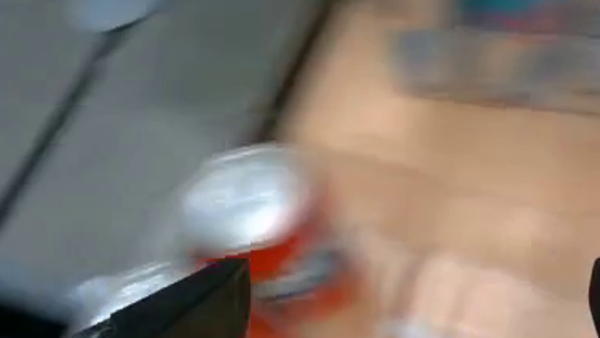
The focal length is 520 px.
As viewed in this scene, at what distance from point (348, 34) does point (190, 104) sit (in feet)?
4.027

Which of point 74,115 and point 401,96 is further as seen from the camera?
point 74,115

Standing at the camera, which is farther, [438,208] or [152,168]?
[152,168]

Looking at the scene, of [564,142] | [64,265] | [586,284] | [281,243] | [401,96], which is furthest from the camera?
[64,265]

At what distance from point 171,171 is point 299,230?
1.327 metres

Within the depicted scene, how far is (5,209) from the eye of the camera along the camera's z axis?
5.269 ft

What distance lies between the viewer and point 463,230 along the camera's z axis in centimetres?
32.7

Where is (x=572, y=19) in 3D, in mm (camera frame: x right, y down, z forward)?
(164, -90, 299)

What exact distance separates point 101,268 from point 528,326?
1313 mm

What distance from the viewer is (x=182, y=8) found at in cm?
182.5

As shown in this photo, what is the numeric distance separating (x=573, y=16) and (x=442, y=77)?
0.302 feet

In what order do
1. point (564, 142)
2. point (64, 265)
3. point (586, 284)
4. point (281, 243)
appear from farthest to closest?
point (64, 265), point (564, 142), point (586, 284), point (281, 243)

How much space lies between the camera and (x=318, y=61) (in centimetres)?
43.0

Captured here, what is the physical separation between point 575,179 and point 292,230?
0.208 meters

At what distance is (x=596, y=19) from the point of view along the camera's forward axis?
0.291m

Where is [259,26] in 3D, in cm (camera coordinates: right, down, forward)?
(-12.3, -45.0, 168.5)

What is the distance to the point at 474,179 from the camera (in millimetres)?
342

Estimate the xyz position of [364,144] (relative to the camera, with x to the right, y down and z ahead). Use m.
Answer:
(0.049, -0.018, 0.381)

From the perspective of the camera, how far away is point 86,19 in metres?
1.925

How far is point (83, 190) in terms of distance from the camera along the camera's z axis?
1561 mm

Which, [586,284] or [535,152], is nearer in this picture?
[586,284]

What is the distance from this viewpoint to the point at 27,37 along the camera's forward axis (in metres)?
1.966

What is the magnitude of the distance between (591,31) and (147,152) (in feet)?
4.607
